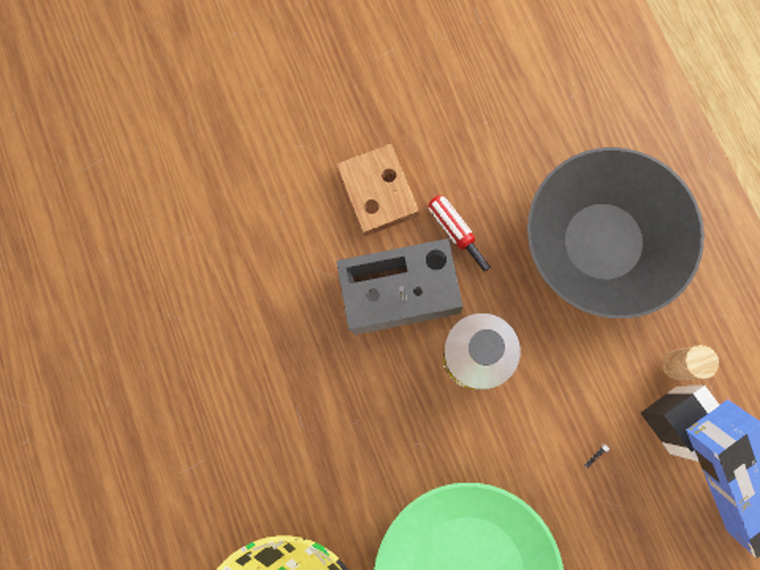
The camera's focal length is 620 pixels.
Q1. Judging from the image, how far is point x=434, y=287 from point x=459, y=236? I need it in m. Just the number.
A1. 0.076

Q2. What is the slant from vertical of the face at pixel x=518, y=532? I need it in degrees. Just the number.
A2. 64

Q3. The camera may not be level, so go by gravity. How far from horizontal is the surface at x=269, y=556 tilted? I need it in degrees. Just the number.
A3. 43

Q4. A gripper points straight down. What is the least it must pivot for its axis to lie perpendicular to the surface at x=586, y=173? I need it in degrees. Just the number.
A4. 45

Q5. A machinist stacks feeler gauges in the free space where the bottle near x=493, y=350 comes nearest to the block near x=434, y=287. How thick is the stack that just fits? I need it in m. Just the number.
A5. 0.016

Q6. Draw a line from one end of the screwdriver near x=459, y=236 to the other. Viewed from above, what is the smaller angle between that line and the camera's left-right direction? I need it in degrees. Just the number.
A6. 54

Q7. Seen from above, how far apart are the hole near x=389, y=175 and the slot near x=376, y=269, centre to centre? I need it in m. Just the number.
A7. 0.115

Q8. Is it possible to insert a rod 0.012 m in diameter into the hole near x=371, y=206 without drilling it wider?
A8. Yes.

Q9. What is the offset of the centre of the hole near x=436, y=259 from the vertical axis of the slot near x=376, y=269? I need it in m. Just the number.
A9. 0.062

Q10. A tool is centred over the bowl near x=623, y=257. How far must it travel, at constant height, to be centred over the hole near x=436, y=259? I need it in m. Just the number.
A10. 0.190

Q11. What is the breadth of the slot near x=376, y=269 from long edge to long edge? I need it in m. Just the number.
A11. 0.018

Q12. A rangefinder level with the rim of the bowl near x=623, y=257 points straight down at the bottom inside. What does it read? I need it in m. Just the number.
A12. 0.045

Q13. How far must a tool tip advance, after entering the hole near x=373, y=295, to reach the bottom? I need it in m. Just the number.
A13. 0.006

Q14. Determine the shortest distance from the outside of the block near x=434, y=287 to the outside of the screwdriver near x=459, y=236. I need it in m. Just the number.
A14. 0.009

